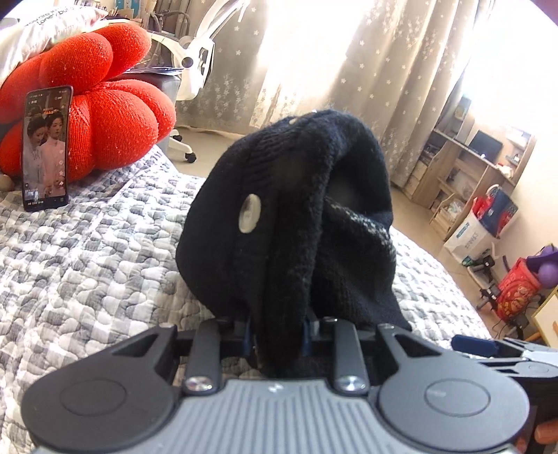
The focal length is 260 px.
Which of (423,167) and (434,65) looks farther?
(423,167)

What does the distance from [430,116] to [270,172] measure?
2.381 m

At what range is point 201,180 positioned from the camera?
0.416m

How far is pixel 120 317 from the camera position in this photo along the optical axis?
18.3 cm

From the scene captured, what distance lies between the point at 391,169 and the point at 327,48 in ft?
3.814

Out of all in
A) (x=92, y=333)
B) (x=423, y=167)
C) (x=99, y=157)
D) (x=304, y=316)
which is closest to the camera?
(x=304, y=316)

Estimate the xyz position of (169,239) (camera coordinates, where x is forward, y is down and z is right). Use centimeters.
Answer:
(27.3, -0.8, -11.5)

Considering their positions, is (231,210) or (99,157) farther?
(99,157)

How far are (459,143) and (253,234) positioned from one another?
2.347 metres

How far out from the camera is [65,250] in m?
0.213

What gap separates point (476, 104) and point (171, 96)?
257.4 cm

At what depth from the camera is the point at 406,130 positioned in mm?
1836

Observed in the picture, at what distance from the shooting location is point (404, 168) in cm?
206.0

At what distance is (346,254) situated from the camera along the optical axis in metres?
0.159

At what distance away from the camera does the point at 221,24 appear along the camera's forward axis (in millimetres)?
1021

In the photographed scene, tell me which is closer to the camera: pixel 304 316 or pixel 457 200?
pixel 304 316

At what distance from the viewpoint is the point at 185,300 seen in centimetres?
22.1

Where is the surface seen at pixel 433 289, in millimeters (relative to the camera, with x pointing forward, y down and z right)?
(366, 71, 262)

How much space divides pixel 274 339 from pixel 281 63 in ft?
6.321

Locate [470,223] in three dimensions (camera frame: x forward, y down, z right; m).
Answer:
(1.384, -0.153, 1.321)

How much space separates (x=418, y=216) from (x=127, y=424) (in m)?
2.221

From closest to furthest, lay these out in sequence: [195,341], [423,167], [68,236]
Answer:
[195,341] < [68,236] < [423,167]

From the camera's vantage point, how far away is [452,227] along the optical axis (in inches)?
62.32
